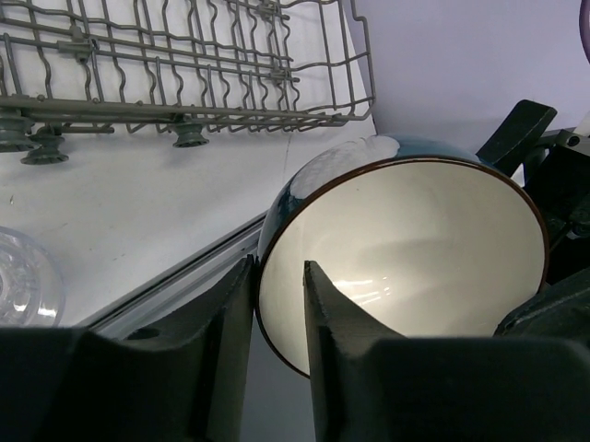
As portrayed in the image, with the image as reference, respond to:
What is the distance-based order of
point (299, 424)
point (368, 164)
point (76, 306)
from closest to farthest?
1. point (368, 164)
2. point (76, 306)
3. point (299, 424)

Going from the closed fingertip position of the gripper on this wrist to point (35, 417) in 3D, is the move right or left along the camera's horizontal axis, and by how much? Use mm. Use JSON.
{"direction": "left", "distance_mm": 16}

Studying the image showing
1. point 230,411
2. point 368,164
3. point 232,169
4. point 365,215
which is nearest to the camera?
point 230,411

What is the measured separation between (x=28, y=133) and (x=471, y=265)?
278 millimetres

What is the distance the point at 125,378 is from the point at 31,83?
1.055ft

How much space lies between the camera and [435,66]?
0.591 meters

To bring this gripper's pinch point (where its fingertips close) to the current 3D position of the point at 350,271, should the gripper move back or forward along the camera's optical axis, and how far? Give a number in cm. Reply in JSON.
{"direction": "forward", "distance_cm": 3.5}

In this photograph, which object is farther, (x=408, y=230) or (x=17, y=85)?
(x=17, y=85)

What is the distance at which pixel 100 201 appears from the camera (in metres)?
0.312

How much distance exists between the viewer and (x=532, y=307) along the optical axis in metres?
0.136

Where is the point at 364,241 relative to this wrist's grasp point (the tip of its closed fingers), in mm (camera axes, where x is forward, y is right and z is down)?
(30, 41, -9)

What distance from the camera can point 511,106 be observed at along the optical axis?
55.1cm

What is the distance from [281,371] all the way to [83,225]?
29.0 centimetres

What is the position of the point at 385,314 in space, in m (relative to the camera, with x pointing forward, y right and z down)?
(0.183, 0.047, 0.046)

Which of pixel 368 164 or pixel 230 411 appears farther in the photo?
pixel 368 164

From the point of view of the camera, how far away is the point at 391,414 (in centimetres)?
3.2

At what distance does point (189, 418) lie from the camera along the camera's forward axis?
0.216 ft

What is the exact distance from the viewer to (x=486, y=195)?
14.3cm

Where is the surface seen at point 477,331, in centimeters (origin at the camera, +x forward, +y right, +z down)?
(16.4, 8.5, 5.0)

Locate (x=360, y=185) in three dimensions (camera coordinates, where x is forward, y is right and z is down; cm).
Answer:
(16.4, 3.0, -1.7)

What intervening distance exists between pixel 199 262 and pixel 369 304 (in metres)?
0.240

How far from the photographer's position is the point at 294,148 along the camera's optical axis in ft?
1.621

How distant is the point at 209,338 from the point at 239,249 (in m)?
0.345

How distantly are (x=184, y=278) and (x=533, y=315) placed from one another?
1.008 feet

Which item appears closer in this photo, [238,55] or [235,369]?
[235,369]

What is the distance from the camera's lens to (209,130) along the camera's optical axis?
390 millimetres

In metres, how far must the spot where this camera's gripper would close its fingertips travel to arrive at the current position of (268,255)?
0.012
